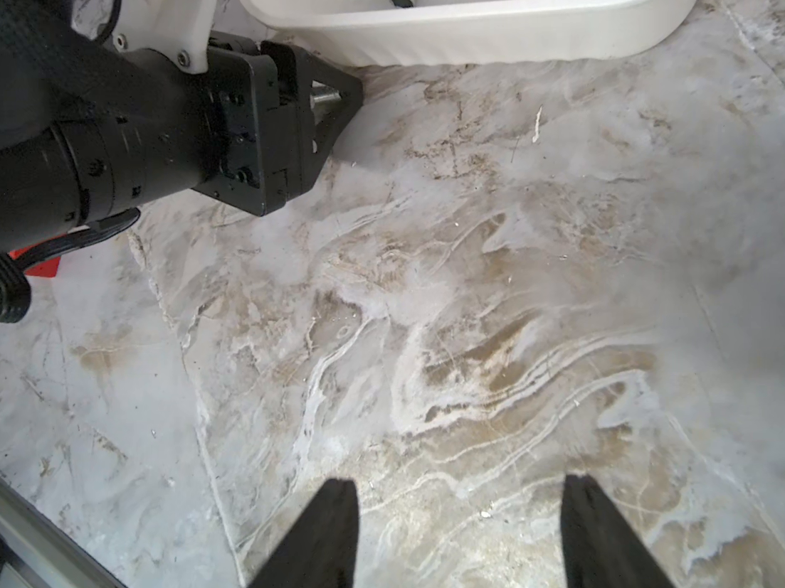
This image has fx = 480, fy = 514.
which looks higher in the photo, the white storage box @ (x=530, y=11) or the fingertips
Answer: The white storage box @ (x=530, y=11).
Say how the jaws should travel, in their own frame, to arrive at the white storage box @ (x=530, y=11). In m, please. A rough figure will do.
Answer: Right 0.03 meters, up 0.08 meters, forward 0.15 meters.
